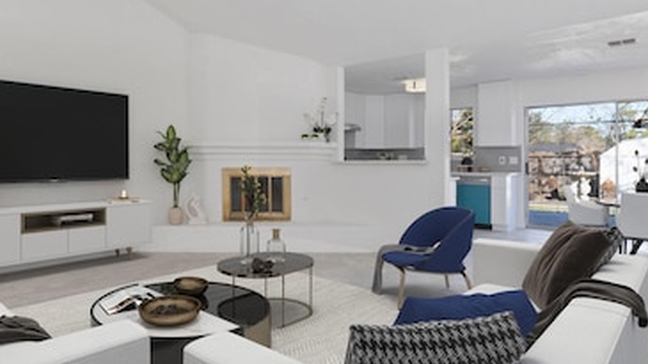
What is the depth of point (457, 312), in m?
1.169
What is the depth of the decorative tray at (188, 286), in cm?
273.6
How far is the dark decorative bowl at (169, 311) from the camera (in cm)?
227.7
